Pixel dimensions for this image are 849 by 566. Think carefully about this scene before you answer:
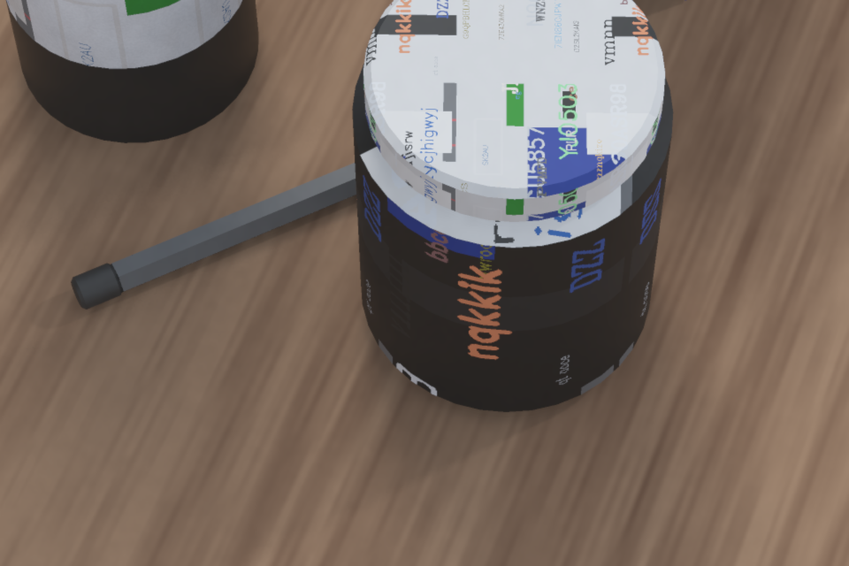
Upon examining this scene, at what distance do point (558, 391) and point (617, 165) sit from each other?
102mm

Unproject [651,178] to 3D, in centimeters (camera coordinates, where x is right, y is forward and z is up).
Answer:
(6.0, 71.9, 2.8)

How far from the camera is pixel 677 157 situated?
84.0 centimetres

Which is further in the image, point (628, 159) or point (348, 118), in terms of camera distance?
point (348, 118)

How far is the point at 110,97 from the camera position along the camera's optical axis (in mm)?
823

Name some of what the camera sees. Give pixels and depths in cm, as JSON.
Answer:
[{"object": "pencil", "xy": [212, 237], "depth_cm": 81.4}]

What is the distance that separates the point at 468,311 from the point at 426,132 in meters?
0.061

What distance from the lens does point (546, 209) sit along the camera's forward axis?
2.301 feet

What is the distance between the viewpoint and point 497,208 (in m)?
0.700

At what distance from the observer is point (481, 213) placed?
2.308ft

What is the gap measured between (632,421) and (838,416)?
60 mm

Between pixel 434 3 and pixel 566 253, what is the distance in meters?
0.076

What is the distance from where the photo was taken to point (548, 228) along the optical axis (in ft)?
2.325

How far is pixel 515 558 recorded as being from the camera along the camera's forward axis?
2.527 feet

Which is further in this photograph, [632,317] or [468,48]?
[632,317]

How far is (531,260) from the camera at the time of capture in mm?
715

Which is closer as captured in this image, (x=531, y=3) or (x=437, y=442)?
(x=531, y=3)

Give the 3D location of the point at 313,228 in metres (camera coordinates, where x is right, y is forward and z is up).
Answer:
(-0.034, 0.827, 0.017)
